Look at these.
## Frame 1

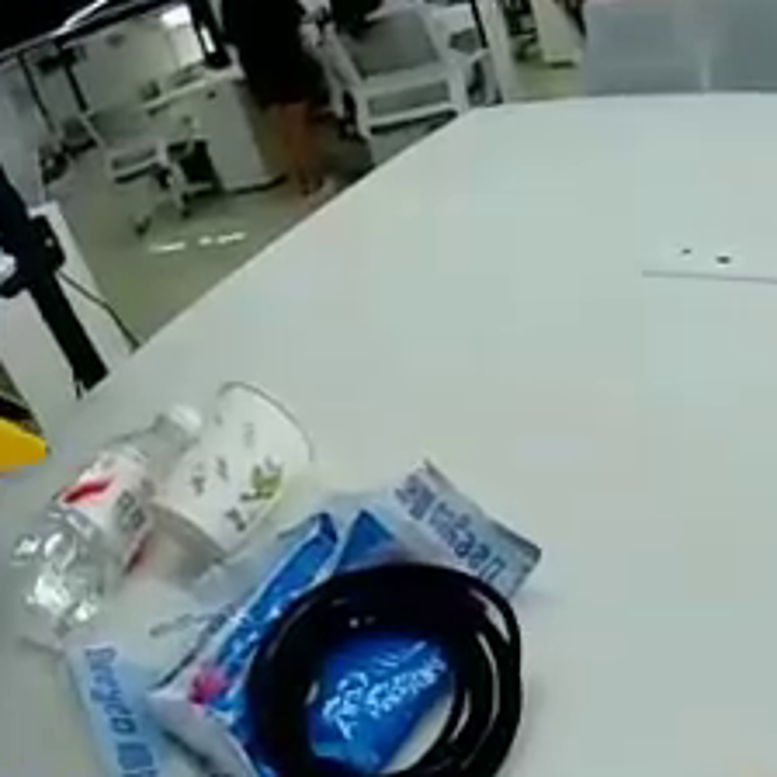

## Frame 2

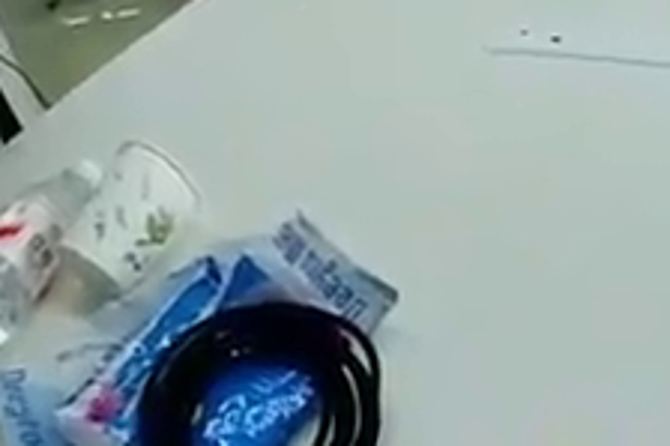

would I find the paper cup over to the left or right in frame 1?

Left

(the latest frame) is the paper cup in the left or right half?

Left

